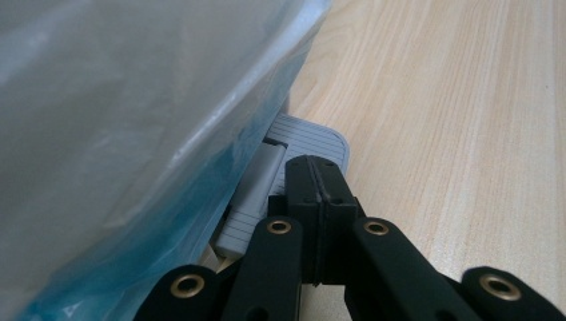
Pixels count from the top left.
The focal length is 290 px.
How much distance separates the camera from pixel (299, 125)? In m, please. Digits only. 0.125
How far off is pixel (533, 286) from whoever took this picture? In m, please. Digits only. 0.101
What's the camera depth reading for the grey ribbed pedal at (314, 137)? In m, please. Digits only. 0.119
Work out how far pixel (437, 129) is from the camera's viewpoint. In m, please. Digits only. 0.149
What's the distance to pixel (323, 207) from the camera position? In m, please. Digits only. 0.076
Tell me the distance between the camera and pixel (411, 209). In m, please. Digits only. 0.122
What depth would a depth sensor at the camera report for pixel (413, 159)? In m, please. Digits only. 0.138
What is the distance between the camera and pixel (430, 153)? In m, please. Digits only. 0.139
